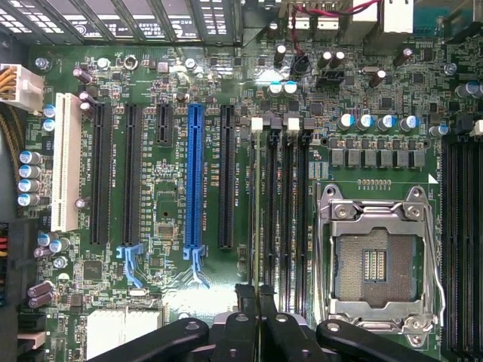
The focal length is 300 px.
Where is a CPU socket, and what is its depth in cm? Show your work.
Location: (376, 279)
Edge pixels: (314, 264), (436, 267)
Size in pixels = √((436 - 314)² + (267 - 264)²) = 122 px
Real size ≈ 7.8 cm
Depth = focal length × real size / size in pixels = 300 × 7.8 / 122 = 19.2 cm
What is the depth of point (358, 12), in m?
0.165
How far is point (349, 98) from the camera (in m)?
0.195
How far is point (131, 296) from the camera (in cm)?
19.3
